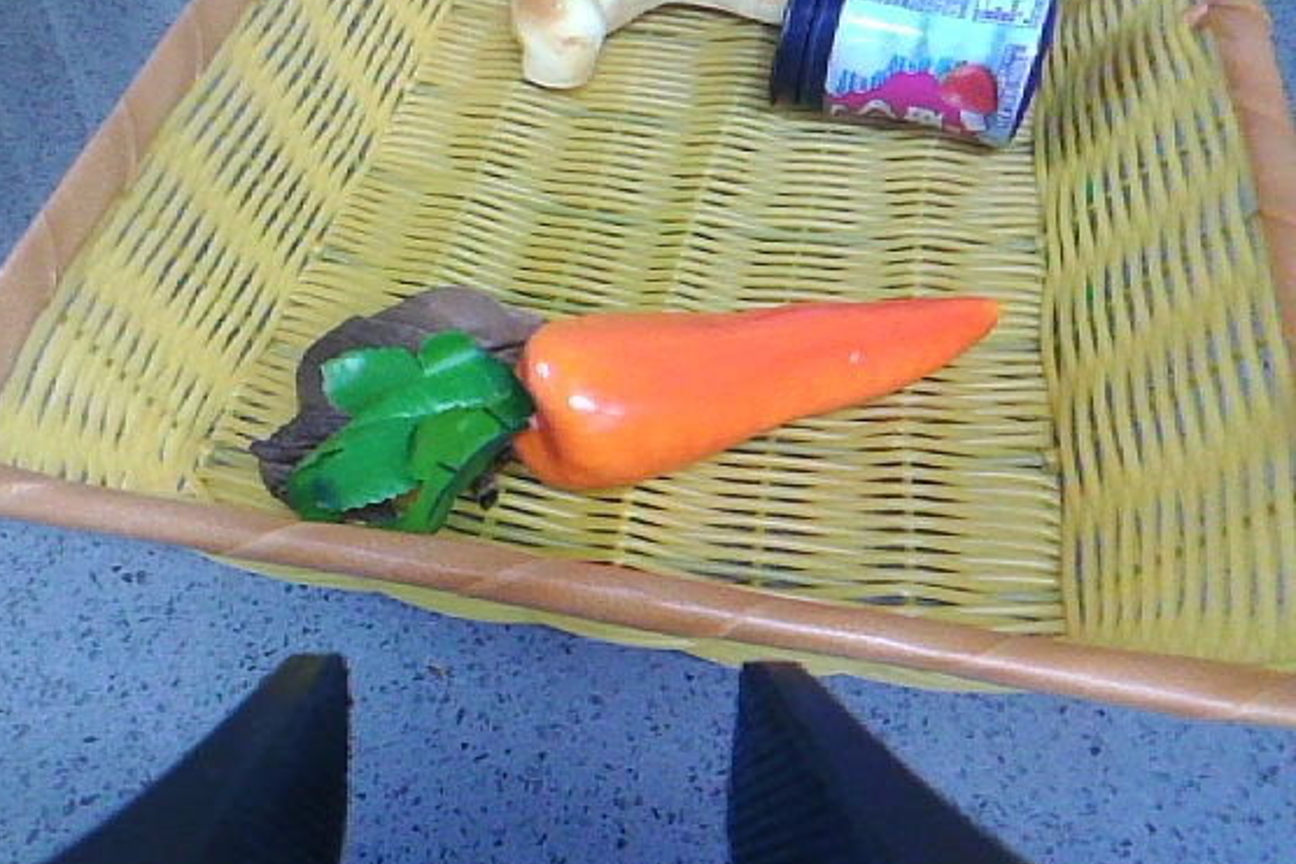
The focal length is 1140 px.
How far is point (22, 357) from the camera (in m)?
0.249
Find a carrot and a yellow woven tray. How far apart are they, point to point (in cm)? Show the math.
Carrot: pixel (639, 397), depth ≈ 26.5 cm
Yellow woven tray: pixel (1066, 513), depth ≈ 28.2 cm
Gap in the image plane ≈ 10.9 cm
Depth gap = 28.2 − 26.5 = 1.7 cm
Distance = √(gap in the image plane² + depth gap²) = √(10.9² + 1.7²) = 11.0 cm
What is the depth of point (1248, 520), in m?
0.234
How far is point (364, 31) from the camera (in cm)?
37.4
